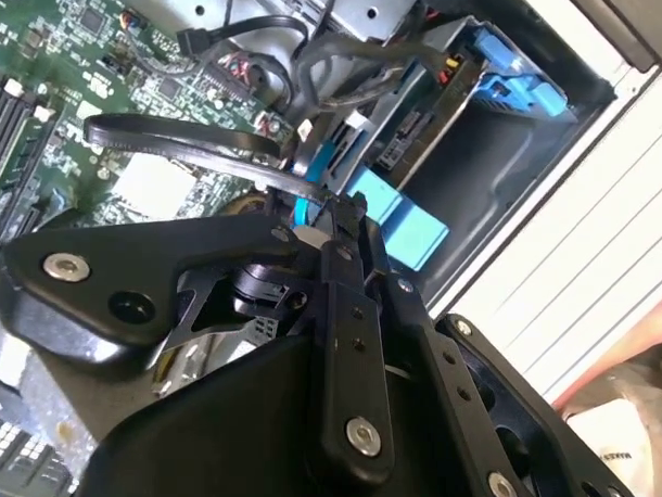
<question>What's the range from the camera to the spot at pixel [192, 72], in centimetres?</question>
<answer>~28.3 cm</answer>
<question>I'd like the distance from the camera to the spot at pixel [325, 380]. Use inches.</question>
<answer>~2.8 in</answer>
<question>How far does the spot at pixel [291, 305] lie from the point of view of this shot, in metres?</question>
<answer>~0.108 m</answer>
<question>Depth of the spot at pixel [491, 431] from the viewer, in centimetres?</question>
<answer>~7.5 cm</answer>
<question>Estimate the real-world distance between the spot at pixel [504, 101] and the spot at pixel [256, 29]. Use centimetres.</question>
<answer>~16.1 cm</answer>
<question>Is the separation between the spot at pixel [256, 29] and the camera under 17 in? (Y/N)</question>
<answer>Y</answer>
